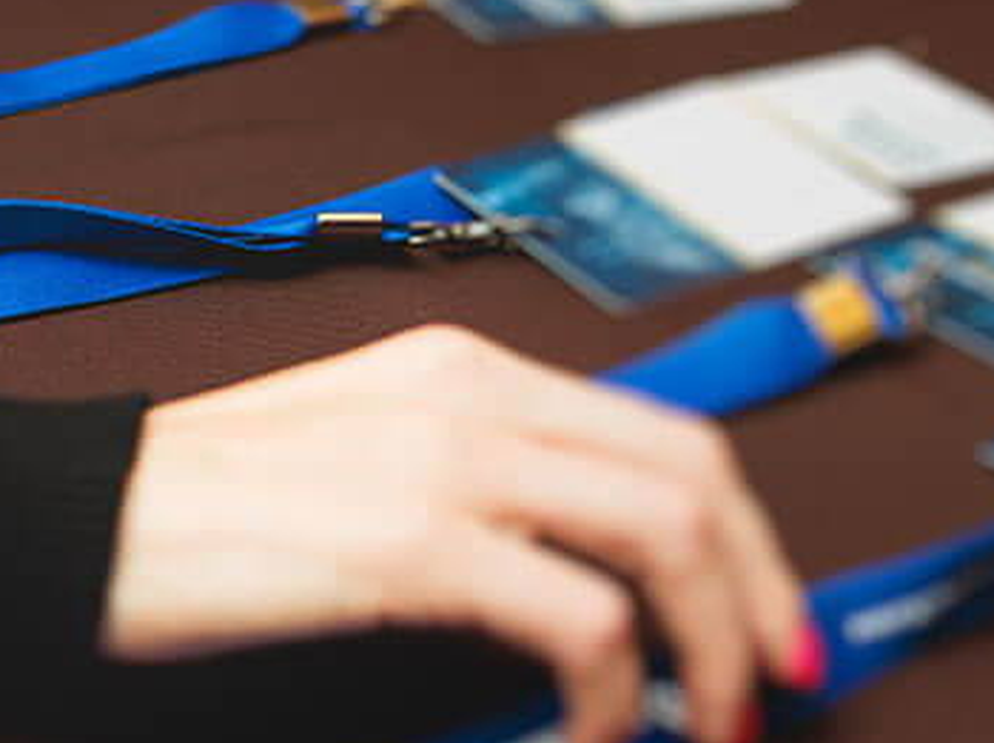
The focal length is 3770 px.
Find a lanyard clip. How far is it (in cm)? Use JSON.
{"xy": [428, 232], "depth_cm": 94.5}
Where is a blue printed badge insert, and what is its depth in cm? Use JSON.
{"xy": [986, 300], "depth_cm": 92.6}
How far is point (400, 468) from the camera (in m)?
0.779
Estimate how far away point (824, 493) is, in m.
0.859
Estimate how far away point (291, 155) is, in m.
0.999
